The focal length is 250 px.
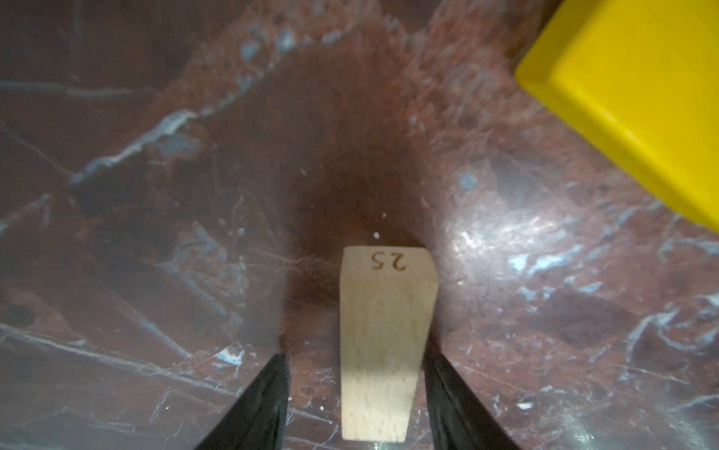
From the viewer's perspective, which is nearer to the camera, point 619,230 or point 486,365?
point 619,230

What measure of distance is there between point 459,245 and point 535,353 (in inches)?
2.21

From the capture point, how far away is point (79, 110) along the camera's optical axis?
0.060m

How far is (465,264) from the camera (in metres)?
0.075

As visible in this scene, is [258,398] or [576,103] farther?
[258,398]

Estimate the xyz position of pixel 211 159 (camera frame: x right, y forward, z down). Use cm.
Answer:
(-3.7, 6.4, -1.5)

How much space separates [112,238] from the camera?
3.03 inches

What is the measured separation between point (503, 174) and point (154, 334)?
129 millimetres

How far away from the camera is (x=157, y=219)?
0.240 feet

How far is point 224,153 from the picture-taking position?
63 mm

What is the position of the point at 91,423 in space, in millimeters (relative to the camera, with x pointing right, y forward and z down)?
(-140, 131, 98)

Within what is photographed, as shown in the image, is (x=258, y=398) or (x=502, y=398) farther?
(x=502, y=398)

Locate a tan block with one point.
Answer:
[385,342]

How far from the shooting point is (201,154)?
0.064 metres

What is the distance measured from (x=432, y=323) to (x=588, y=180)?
5.8 centimetres

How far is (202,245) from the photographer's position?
0.251 feet

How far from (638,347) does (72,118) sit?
18.2cm

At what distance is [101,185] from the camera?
0.069m
